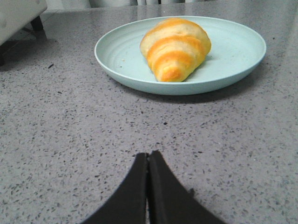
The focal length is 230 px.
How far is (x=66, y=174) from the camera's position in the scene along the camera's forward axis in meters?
0.169

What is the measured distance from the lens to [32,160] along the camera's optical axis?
0.599ft

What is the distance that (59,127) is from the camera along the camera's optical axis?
0.695 feet

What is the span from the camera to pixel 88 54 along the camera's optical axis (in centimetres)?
33.8

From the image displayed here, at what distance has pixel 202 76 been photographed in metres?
0.257

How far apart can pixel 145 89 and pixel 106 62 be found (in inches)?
3.37

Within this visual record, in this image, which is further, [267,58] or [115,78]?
[267,58]

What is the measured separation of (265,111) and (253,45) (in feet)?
0.345

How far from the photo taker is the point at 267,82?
24.6 cm

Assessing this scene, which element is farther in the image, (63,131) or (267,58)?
(267,58)

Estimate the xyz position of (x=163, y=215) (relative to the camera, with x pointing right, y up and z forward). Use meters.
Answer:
(0.003, -0.030, 0.064)

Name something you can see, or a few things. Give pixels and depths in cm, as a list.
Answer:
- bread (176, 47): 24.3 cm
- pale green plate (232, 56): 28.6 cm

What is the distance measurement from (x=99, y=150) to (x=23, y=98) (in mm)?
131

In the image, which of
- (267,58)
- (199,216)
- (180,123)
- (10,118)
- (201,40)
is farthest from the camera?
(267,58)

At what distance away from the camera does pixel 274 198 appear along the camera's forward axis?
0.470 feet

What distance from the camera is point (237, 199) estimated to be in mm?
144

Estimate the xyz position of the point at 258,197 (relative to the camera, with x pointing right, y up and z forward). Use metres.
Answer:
(0.067, -0.057, 0.145)

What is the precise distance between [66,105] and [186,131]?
5.04 inches
